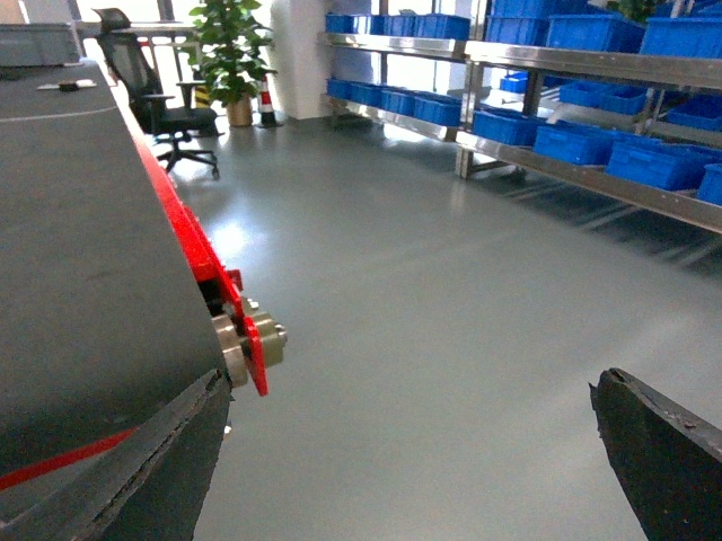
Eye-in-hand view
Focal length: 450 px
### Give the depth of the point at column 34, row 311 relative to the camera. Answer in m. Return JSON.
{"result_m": 0.498}

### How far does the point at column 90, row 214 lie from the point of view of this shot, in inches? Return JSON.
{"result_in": 29.0}

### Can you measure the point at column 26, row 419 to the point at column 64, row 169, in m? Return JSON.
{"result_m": 0.736}

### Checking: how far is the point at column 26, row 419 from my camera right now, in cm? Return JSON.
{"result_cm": 39.1}

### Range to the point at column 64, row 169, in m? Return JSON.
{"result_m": 0.941}

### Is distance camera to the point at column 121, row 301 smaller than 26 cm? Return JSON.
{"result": false}

